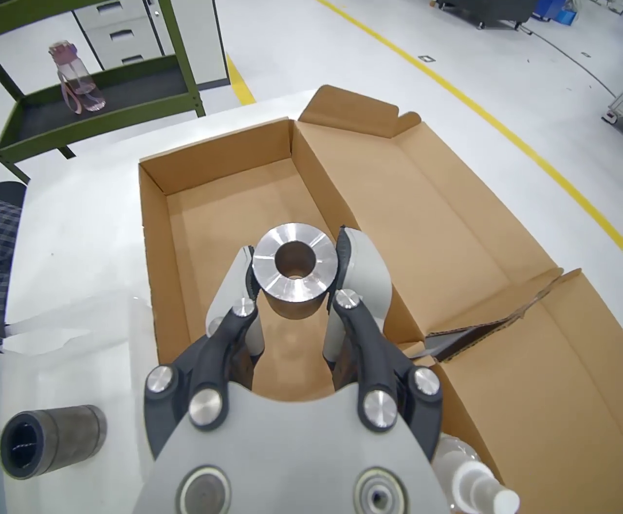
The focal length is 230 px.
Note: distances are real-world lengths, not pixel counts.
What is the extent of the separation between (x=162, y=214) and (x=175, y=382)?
0.30 m

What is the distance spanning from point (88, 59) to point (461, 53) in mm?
3288

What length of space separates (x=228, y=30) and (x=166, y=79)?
1.88 m

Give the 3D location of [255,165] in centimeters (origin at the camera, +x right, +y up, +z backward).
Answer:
(-7.3, 13.1, -36.3)

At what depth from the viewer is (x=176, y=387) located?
6.7 cm

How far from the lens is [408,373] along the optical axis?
71 millimetres

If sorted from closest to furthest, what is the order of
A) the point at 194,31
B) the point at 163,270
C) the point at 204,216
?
the point at 163,270
the point at 204,216
the point at 194,31

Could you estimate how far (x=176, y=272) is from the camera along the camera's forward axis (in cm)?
28.8

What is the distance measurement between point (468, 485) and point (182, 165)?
1.326 feet

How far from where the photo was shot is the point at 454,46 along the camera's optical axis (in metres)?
2.06

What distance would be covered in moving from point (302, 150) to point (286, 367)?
0.28m

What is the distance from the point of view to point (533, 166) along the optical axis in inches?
49.80

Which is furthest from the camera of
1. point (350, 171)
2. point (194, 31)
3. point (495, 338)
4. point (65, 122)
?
point (194, 31)

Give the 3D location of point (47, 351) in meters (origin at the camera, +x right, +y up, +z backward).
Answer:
(-0.298, -0.119, -0.253)

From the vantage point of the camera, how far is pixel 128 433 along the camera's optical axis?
8.67 inches

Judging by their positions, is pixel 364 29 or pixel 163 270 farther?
pixel 364 29

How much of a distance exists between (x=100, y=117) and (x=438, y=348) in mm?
1003

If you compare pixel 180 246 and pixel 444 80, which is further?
pixel 444 80

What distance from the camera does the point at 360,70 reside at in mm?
1717

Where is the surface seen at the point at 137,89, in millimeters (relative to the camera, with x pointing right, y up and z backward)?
(-590, 575, -796)

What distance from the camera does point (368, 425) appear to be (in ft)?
0.18

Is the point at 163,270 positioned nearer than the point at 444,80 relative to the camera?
Yes

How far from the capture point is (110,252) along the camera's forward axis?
1.030 ft
